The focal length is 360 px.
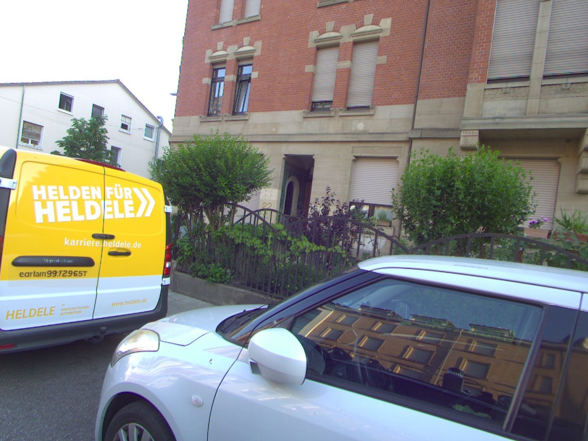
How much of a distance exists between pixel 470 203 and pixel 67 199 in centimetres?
418

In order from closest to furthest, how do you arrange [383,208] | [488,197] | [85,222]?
1. [85,222]
2. [488,197]
3. [383,208]

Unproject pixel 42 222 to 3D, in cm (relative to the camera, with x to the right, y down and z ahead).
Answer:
(-201, 1, 288)

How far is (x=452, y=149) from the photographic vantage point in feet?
14.5

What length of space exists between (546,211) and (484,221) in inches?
209

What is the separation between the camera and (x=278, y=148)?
42.8 feet

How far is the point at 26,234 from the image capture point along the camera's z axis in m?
2.76

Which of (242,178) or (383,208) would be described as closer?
(242,178)

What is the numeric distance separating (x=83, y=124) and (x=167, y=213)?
27629 millimetres

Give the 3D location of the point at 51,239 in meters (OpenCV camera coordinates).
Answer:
(-1.95, 0.15, 2.89)

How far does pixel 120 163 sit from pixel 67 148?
8.86 meters

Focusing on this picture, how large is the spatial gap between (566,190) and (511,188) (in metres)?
5.54

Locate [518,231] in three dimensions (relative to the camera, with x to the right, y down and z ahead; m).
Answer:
(2.72, 0.13, 4.42)

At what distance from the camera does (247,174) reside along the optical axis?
6.12 m

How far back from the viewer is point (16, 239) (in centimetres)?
271

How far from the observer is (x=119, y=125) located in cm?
3288

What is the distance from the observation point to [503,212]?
4.31m

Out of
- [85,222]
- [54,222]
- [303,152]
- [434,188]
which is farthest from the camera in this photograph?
[303,152]

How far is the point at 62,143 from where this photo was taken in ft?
83.1

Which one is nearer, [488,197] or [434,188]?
[488,197]

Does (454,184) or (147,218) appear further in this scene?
(454,184)

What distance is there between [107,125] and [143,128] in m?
3.63

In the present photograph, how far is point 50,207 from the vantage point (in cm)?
295
